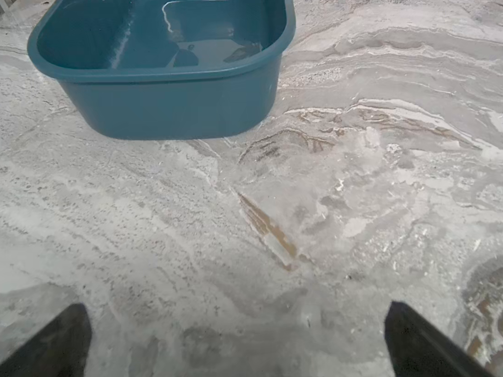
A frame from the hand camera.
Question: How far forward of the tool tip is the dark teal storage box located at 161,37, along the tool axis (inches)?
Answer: 10.1 in

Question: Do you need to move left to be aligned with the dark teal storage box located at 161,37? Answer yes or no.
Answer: yes

